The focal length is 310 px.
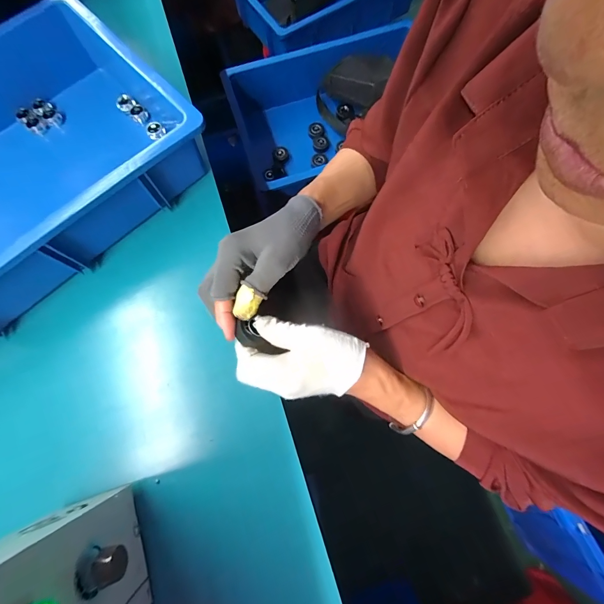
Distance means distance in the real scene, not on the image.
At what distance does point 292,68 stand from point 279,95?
0.203ft

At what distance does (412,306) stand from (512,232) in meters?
0.12

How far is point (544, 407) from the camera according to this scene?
20.9 cm

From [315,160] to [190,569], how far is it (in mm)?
729

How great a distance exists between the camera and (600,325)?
0.490 feet

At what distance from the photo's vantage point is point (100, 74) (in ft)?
1.59

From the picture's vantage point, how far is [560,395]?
0.644 ft

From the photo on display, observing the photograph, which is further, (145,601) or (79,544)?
(145,601)

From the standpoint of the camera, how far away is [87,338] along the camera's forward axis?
1.391ft

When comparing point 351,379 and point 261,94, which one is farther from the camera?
point 261,94

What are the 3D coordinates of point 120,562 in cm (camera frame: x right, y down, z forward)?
(-14.6, 20.9, 24.9)

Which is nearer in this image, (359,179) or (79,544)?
(79,544)

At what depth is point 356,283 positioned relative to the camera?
398 millimetres

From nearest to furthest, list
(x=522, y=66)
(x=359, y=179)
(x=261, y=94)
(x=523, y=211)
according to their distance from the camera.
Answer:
(x=522, y=66) → (x=523, y=211) → (x=359, y=179) → (x=261, y=94)

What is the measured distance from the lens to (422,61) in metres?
0.25

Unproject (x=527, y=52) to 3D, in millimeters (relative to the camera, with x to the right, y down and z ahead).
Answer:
(110, -122, 152)

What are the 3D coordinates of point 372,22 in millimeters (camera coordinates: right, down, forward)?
(188, -746, 829)

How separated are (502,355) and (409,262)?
0.11m

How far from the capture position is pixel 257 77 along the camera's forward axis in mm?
672

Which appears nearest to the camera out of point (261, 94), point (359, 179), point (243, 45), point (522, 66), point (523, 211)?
point (522, 66)

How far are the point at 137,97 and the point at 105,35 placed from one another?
7.1 cm

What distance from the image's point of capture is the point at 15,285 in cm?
33.9

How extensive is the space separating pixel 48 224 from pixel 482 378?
0.43 metres
